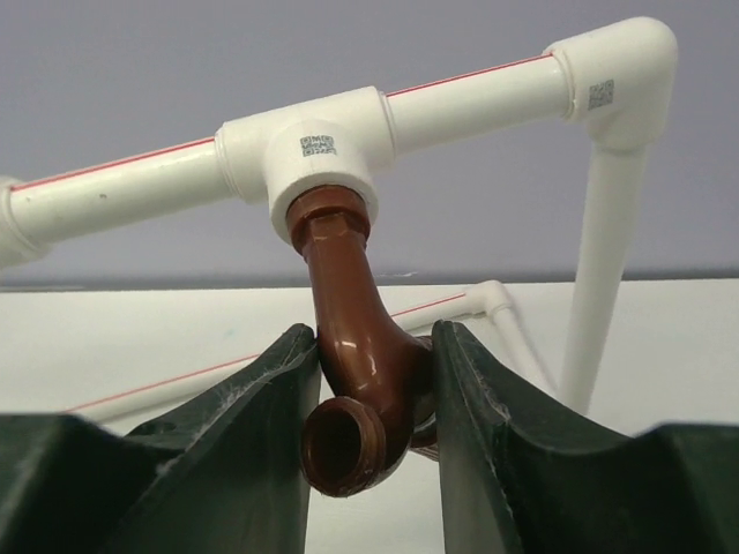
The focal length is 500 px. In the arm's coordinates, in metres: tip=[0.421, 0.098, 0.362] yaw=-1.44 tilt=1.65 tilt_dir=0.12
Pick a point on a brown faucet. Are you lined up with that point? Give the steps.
Brown faucet: at (366, 424)
Where the gripper would land if lowered straight down: (377, 335)
Gap right in the image: about 0.002 m
Gap up in the image: about -0.039 m
Image right, in the arm's axes = (cos(yaw), sin(yaw)) = (cos(-1.44), sin(-1.44)) = (0.130, -0.991)
Image up, in the arm's axes = (-sin(yaw), cos(yaw)) = (0.991, 0.130)
Move = gap right * image right + gap up * image up = 0.002 * (0.130, -0.991) + (-0.039) * (0.991, 0.130) = (-0.038, -0.007) m
New position = tip + move = (0.421, 0.098) + (-0.038, -0.007) = (0.383, 0.091) m
Length of the move = sqrt((-0.038)^2 + (-0.007)^2) = 0.039 m
Lined up (within 0.02 m)? 0.039 >= 0.02, so no
